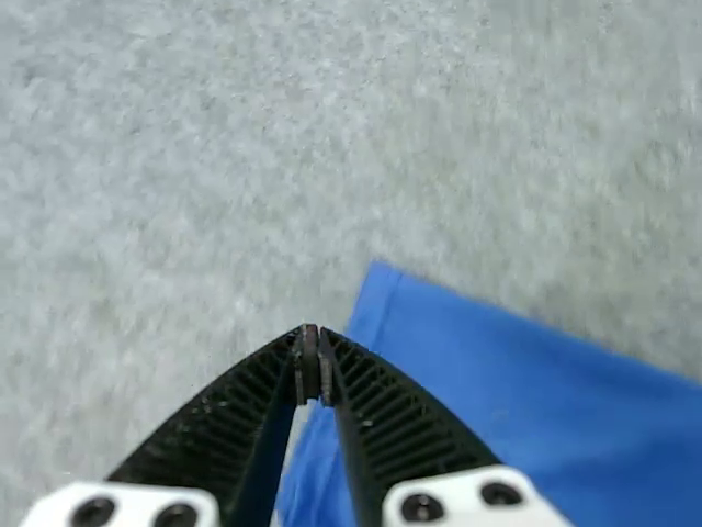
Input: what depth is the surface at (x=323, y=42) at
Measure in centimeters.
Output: 30 cm
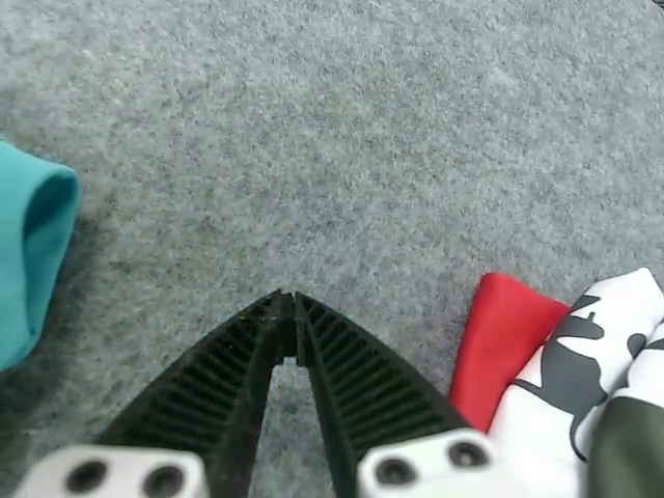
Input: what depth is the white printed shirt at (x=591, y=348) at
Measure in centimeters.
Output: 16 cm
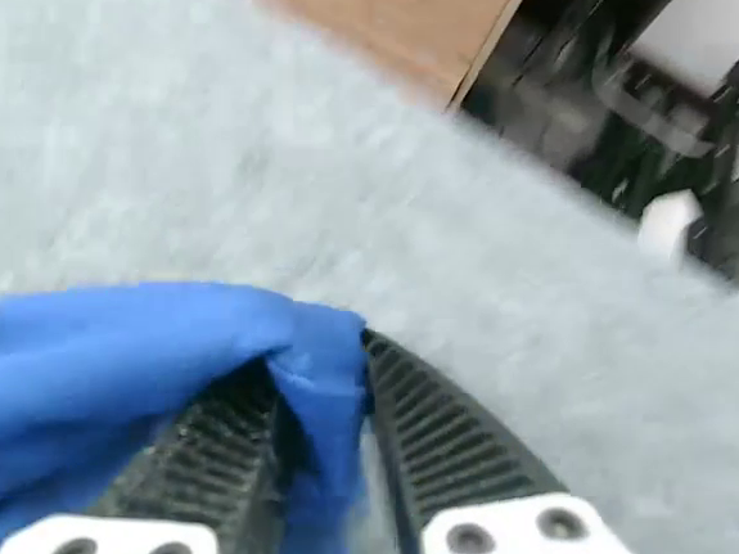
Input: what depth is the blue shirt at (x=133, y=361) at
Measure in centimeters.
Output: 11 cm
